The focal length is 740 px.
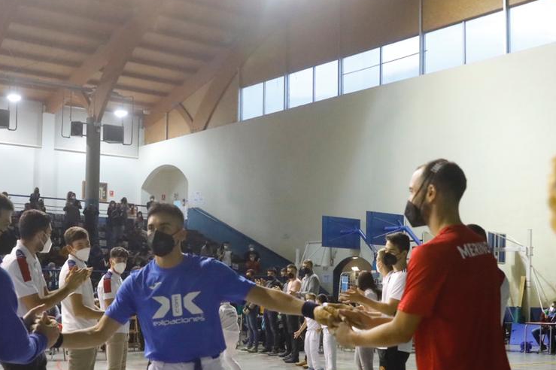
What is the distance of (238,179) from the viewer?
97.6ft

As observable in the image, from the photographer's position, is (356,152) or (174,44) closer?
(356,152)

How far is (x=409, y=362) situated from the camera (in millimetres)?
16817

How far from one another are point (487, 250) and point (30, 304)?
3.30 metres

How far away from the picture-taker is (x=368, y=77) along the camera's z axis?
2570 centimetres

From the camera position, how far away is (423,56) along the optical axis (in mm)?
24032

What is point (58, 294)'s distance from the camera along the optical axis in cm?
441

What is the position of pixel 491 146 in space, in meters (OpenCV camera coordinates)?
(5.82, -1.01, 21.47)

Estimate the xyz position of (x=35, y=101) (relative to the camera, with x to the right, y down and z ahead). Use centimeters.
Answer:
(-1096, -382, 3272)

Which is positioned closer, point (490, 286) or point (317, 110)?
point (490, 286)

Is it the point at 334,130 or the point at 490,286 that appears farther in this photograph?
the point at 334,130

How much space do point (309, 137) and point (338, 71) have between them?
248 centimetres

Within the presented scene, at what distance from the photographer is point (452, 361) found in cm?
328

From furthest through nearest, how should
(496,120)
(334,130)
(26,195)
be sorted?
(26,195) > (334,130) > (496,120)

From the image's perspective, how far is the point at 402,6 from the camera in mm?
24743

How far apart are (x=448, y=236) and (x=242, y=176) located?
26178 millimetres

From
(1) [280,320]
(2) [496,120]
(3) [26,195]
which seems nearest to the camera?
(1) [280,320]

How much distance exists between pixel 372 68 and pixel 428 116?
3.51m

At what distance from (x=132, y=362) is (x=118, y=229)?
11.9 meters

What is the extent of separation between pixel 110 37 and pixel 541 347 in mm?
18009

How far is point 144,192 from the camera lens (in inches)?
1379

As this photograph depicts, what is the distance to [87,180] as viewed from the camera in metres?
30.5

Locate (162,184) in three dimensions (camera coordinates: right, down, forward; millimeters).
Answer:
(-5463, -19, 34588)
